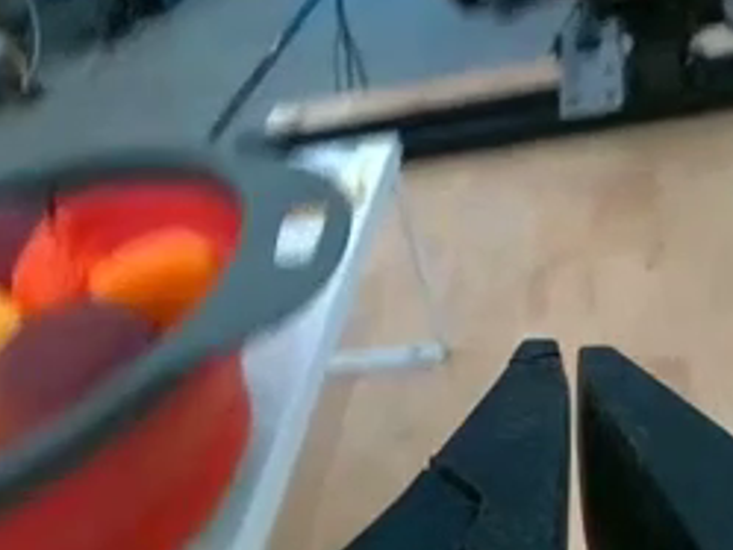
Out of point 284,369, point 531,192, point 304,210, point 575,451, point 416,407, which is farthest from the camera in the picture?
point 531,192

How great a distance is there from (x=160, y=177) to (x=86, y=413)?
0.155 meters

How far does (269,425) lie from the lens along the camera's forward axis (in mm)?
321

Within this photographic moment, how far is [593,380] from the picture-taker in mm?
94

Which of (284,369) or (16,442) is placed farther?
(284,369)

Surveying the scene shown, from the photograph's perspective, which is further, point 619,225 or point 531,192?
point 531,192

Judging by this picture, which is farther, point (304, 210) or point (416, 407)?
point (416, 407)

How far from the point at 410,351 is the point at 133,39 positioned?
4.506 m

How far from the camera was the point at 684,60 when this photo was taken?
2.327ft

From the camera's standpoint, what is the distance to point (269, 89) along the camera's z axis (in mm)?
3579

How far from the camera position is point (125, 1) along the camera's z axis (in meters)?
5.031

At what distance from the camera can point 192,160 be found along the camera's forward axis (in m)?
0.341

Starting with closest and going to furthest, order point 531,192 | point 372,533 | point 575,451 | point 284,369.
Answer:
point 372,533 < point 575,451 < point 284,369 < point 531,192

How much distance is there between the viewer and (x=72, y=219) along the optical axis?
29.8 cm

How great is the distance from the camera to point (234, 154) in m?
0.319

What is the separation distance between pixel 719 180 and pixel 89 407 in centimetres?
51.4

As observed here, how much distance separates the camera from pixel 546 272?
595mm

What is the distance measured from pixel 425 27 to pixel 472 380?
306.1cm

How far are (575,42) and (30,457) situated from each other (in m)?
0.727

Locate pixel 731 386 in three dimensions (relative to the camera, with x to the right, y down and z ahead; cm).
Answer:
(18.3, 5.6, 46.2)

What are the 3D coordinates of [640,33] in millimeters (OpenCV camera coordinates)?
(214, -188, 714)

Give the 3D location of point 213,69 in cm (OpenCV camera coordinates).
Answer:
(-61.9, -85.7, 399.0)

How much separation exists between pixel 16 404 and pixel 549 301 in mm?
382
